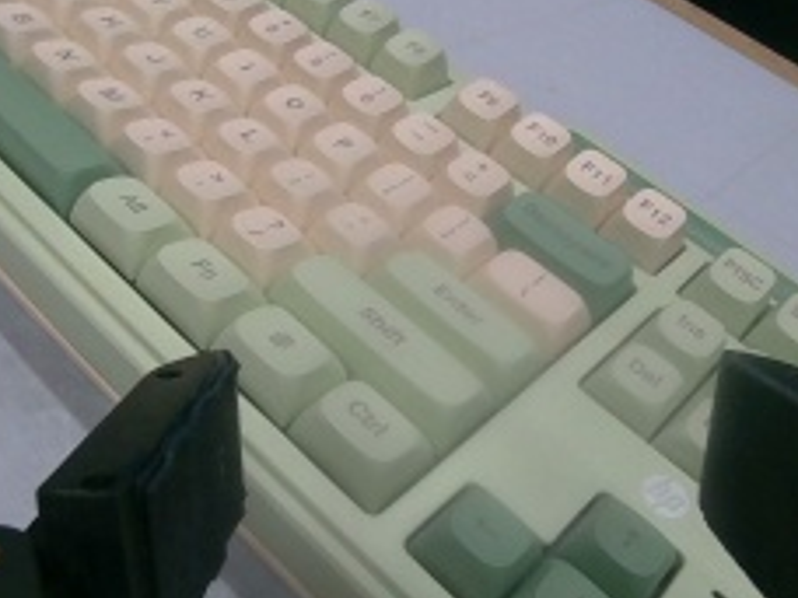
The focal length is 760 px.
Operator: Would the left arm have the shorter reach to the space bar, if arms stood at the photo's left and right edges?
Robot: yes
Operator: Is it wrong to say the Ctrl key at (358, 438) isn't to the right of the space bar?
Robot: yes
